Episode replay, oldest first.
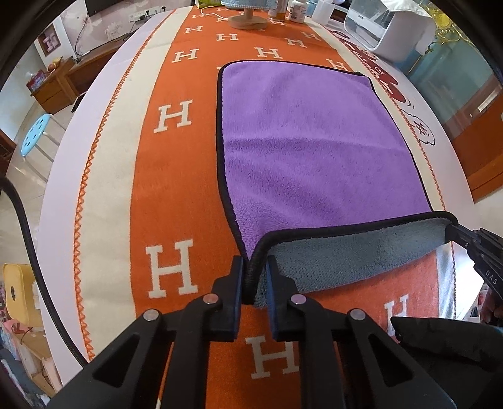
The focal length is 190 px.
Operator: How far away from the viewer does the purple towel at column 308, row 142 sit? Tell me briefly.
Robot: Close to 0.196 m.
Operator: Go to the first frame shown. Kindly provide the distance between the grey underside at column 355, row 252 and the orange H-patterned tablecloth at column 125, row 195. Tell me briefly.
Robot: That's roughly 0.219 m.
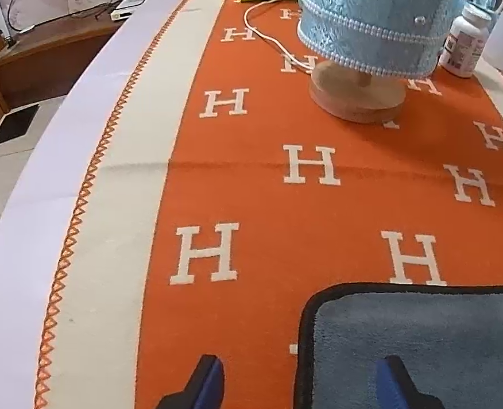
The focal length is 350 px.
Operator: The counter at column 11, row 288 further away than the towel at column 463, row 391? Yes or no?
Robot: yes
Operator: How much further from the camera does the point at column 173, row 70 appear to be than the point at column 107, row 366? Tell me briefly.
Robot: The point at column 173, row 70 sits 0.204 m further back.
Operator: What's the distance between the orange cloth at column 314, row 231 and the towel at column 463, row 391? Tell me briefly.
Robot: It's about 0.150 m.
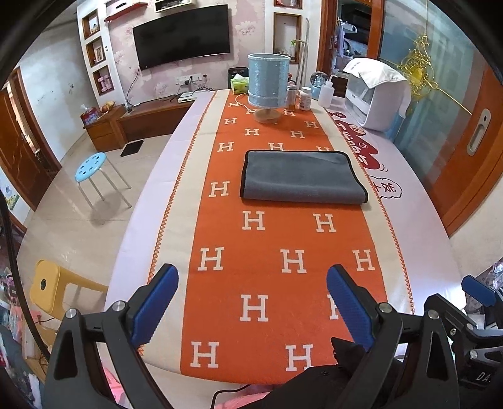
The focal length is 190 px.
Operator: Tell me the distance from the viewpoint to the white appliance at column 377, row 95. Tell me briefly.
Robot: It's about 0.505 m away.
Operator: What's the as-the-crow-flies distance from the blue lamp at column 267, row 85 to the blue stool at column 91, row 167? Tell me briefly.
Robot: roughly 1.305 m
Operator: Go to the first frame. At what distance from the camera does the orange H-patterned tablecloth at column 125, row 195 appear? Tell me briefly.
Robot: Estimated at 0.165 m.
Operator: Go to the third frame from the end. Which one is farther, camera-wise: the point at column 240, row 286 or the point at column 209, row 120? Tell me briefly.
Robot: The point at column 209, row 120 is further away.
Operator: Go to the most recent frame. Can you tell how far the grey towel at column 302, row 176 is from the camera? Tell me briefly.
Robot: Roughly 0.450 m.
